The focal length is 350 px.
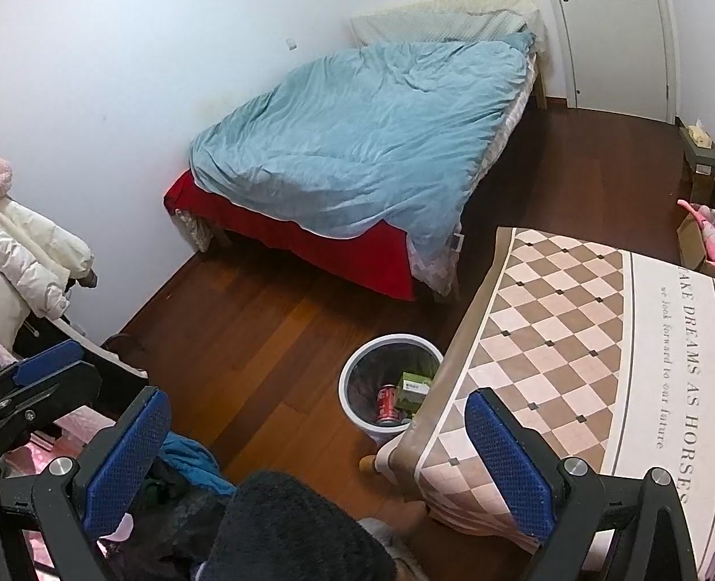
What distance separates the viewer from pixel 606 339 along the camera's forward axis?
19.66 inches

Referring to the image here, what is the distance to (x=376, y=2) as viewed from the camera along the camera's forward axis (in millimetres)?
2217

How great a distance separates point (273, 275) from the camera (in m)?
1.664

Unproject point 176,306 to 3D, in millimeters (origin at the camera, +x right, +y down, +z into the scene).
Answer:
(-963, 87, 1726)

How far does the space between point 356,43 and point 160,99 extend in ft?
6.121

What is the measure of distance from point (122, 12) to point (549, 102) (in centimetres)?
296.0

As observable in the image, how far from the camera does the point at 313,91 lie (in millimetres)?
1877

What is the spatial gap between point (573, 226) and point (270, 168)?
1252mm

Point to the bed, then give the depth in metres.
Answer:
(365, 151), 0.996 metres

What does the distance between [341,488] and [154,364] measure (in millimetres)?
1096

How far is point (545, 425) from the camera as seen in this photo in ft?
1.470

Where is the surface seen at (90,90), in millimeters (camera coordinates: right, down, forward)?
(-1309, -1029, 1190)

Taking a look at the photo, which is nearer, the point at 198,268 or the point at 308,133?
the point at 308,133

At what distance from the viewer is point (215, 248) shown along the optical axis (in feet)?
6.599

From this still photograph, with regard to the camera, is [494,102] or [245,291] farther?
[245,291]

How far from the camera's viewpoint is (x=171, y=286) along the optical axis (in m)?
1.852

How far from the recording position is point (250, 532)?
0.384 m

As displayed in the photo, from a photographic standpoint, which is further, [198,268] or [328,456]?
[198,268]
